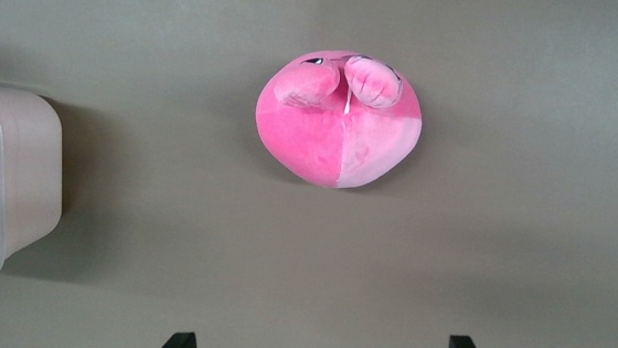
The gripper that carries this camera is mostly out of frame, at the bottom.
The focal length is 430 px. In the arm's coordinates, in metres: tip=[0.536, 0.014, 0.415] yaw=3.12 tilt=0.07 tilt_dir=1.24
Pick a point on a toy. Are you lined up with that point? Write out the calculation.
Toy: at (341, 133)
Spot straight below the gripper: (351, 179)
Error right in the picture ≈ -0.004 m
Error up in the picture ≈ 0.069 m
Picture right, in the arm's axes = (cos(yaw), sin(yaw)) = (cos(3.12), sin(3.12)) = (-1.000, 0.022)
Picture up, in the arm's axes = (-sin(yaw), cos(yaw)) = (-0.022, -1.000)
Move = error right * picture right + error up * picture up = -0.004 * (-1.000, 0.022) + 0.069 * (-0.022, -1.000) = (0.002, -0.069) m
Goal = tip + move = (0.536, 0.014) + (0.002, -0.069) = (0.538, -0.055) m
Length of the move = sqrt(0.002^2 + (-0.069)^2) = 0.069 m
Lined up (within 0.02 m)? 0.069 >= 0.02, so no
